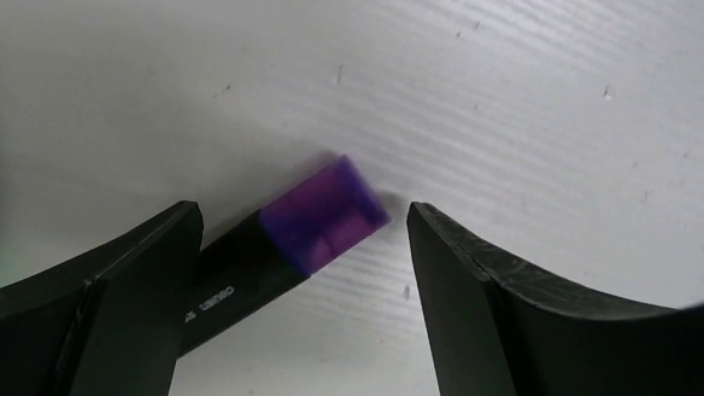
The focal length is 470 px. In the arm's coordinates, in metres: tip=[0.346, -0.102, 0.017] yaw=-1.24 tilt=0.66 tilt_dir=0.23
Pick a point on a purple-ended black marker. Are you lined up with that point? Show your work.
Purple-ended black marker: pixel (295, 250)
Going straight down, the gripper lands at: (303, 211)
Error right in the picture ≈ -0.003 m
Error up in the picture ≈ -0.009 m
Picture right, in the arm's axes = (cos(yaw), sin(yaw)) = (cos(-1.24), sin(-1.24)) = (0.325, -0.946)
Picture up, in the arm's axes = (-sin(yaw), cos(yaw)) = (0.946, 0.325)
Move = error right × picture right + error up × picture up = -0.003 × (0.325, -0.946) + (-0.009) × (0.946, 0.325) = (-0.009, 0.000) m
Goal = tip + move = (0.346, -0.102) + (-0.009, 0.000) = (0.337, -0.102) m
Length of the move = √((-0.009)² + 0.000²) = 0.009 m
Lined up (within 0.02 m)? 0.009 < 0.02, so yes
